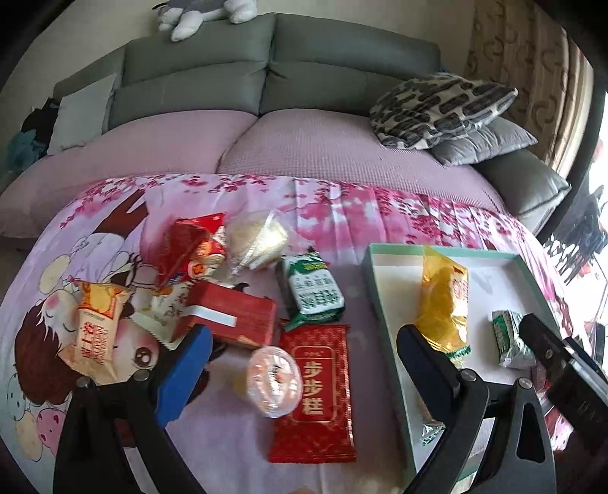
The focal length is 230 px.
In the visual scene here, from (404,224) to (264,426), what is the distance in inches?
11.42

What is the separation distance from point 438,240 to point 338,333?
21.4 centimetres

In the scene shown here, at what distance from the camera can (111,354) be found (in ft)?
0.474

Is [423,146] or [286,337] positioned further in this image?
[423,146]

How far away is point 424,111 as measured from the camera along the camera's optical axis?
420mm

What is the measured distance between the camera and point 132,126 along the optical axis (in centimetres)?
58.1

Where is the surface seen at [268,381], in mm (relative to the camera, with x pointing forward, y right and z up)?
(128, -21, -73)

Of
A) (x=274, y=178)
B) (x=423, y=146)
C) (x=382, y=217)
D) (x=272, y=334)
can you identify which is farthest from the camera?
(x=423, y=146)

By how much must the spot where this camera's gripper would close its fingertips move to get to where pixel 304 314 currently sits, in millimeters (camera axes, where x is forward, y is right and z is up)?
(43, 1, -5)

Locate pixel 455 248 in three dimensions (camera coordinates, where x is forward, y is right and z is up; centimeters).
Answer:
(23.5, 18.2, 1.6)

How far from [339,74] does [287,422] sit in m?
0.997

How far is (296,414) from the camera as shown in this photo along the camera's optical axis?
0.136 meters

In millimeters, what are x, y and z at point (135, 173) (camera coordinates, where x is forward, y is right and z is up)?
(370, -350, 185)

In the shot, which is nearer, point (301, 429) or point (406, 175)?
point (301, 429)

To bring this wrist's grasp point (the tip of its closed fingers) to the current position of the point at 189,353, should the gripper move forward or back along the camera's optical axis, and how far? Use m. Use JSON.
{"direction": "back", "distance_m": 0.048}

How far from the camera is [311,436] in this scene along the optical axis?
12.6 centimetres

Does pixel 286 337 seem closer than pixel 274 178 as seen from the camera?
Yes

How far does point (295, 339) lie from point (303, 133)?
0.469 meters

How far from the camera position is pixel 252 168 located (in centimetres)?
39.3

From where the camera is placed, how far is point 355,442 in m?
0.128

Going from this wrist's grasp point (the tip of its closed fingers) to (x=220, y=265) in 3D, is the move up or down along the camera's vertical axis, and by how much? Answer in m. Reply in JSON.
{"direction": "up", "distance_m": 0.031}

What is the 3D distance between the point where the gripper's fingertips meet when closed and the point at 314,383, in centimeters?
5.7

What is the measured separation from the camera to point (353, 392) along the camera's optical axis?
155 millimetres

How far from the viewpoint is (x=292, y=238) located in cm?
25.4

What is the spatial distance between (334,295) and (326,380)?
70 mm

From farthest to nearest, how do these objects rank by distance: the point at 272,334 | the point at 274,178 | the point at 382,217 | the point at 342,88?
the point at 342,88 → the point at 274,178 → the point at 382,217 → the point at 272,334

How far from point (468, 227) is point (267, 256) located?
0.340 meters
